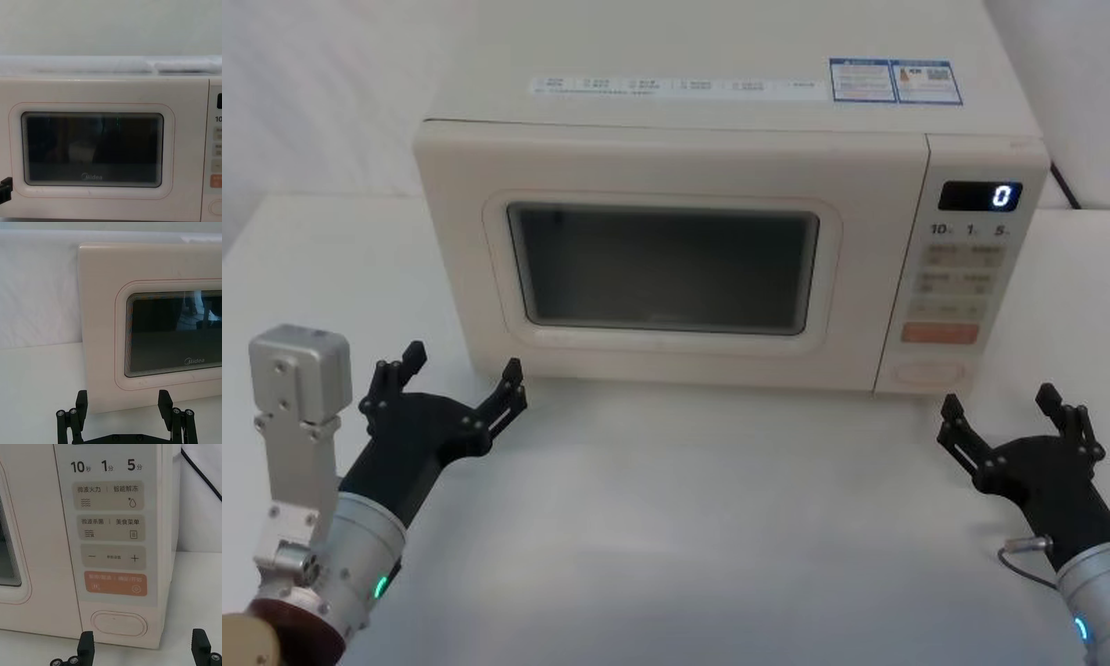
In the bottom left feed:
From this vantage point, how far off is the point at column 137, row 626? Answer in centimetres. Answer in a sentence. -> The range from the camera to the point at column 137, row 626 is 24.1 cm.
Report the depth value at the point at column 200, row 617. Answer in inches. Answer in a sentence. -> From the viewpoint of this photo, the point at column 200, row 617 is 12.2 in away.
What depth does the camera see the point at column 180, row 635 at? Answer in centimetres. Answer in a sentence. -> The z-distance from the camera to the point at column 180, row 635 is 28.3 cm.
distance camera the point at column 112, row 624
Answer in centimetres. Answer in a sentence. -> The point at column 112, row 624 appears at a camera distance of 24.9 cm.
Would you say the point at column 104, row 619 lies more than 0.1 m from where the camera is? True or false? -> True.
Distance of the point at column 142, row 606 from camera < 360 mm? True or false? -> True.
